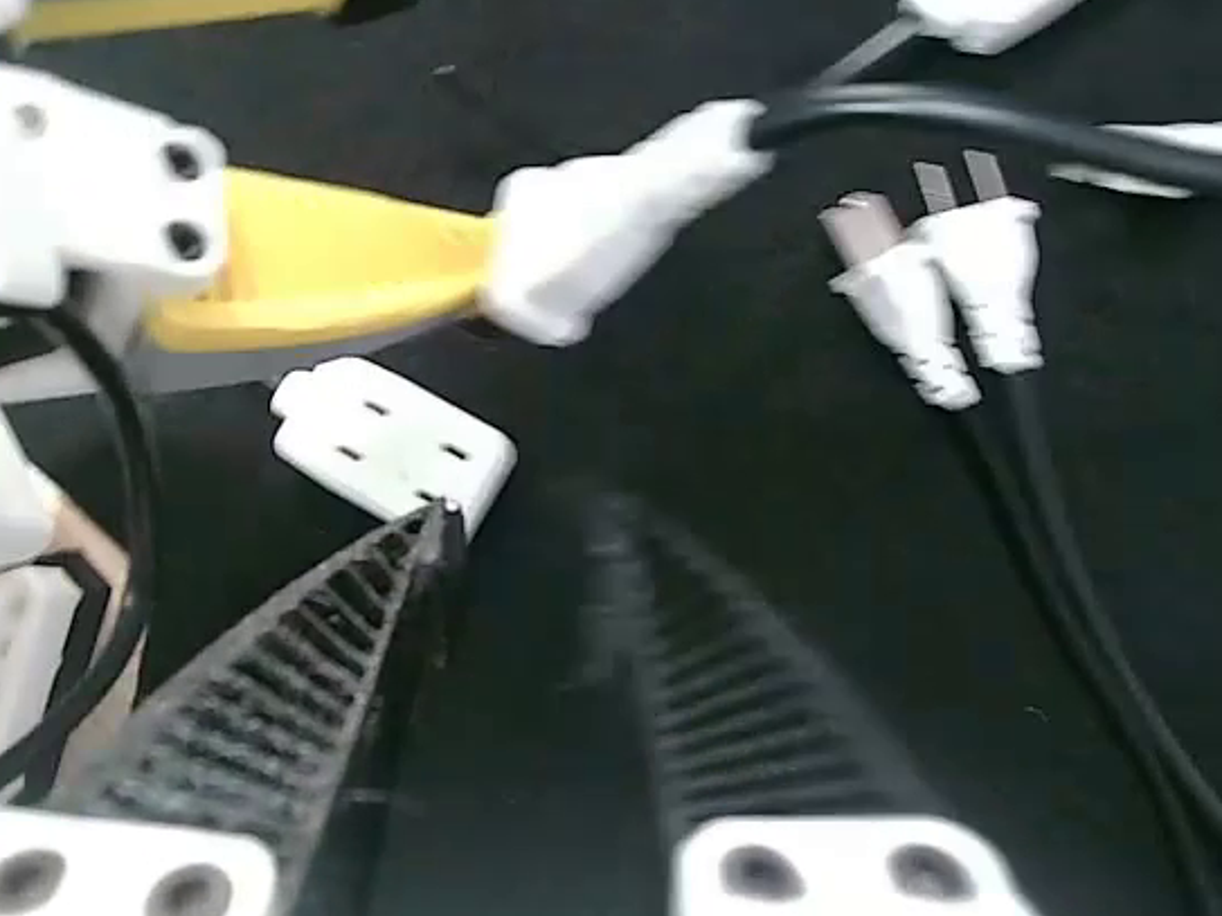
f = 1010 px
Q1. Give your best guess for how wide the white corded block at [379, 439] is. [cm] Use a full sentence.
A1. The real-world width of the white corded block at [379, 439] is close to 3.1 cm.

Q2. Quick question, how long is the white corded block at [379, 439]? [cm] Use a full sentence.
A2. The estimated length of the white corded block at [379, 439] is 5.8 cm.

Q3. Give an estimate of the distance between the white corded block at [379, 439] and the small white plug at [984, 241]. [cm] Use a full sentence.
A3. The distance of the white corded block at [379, 439] from the small white plug at [984, 241] is about 14.8 cm.

